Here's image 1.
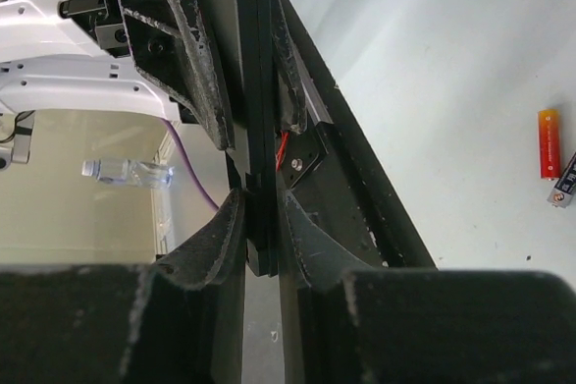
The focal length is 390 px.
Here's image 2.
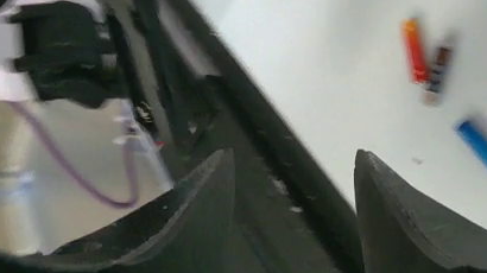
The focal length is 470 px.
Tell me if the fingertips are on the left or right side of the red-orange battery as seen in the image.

Left

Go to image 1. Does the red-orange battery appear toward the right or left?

Right

